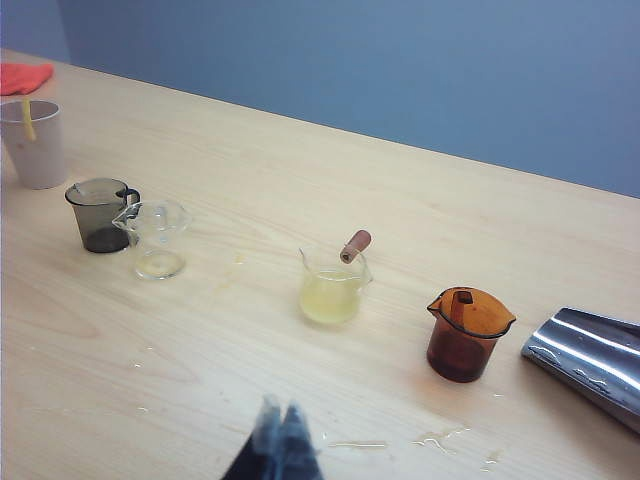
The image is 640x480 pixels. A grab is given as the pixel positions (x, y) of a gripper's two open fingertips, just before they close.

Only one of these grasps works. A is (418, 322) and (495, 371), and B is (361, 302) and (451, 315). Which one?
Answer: A

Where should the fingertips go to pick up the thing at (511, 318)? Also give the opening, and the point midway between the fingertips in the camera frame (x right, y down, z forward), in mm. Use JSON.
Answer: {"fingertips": [[418, 313], [516, 354]], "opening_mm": 84, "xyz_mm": [120, 81, 390]}

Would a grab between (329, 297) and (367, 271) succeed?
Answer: No

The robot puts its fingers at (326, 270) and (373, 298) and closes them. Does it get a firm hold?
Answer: Yes

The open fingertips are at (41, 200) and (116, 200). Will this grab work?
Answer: No

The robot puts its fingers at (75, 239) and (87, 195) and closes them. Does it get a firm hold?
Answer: Yes

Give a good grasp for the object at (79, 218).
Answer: [[59, 217], [148, 211]]

